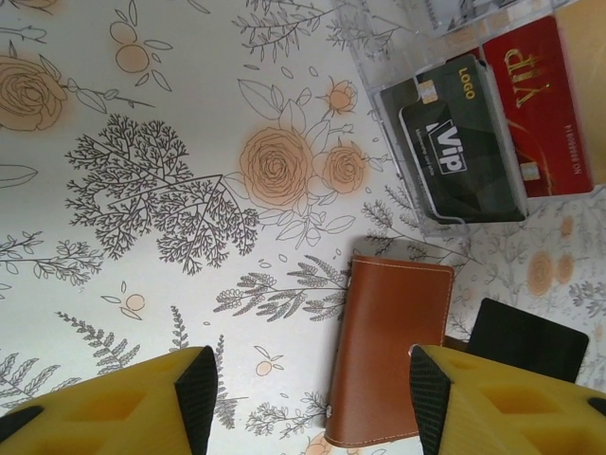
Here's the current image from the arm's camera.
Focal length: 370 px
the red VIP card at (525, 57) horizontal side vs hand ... Right
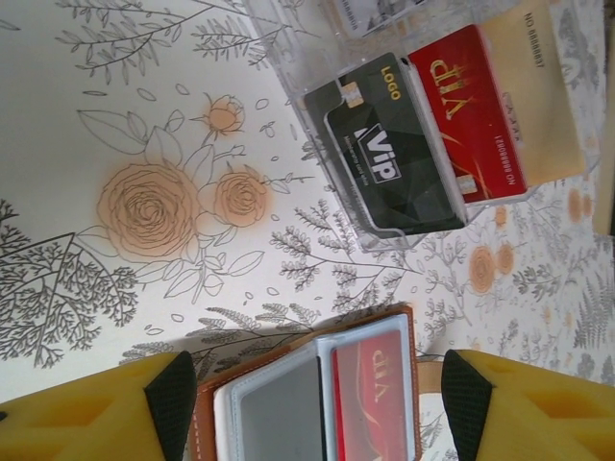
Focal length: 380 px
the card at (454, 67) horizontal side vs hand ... Right
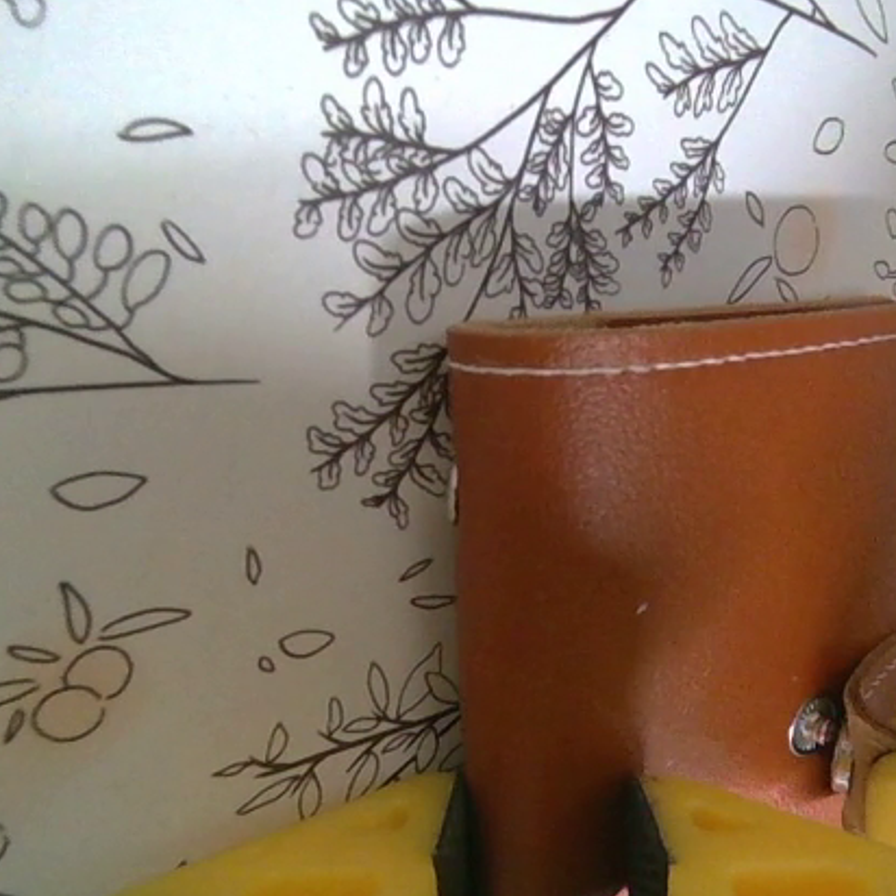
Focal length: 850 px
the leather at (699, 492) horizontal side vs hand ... Right
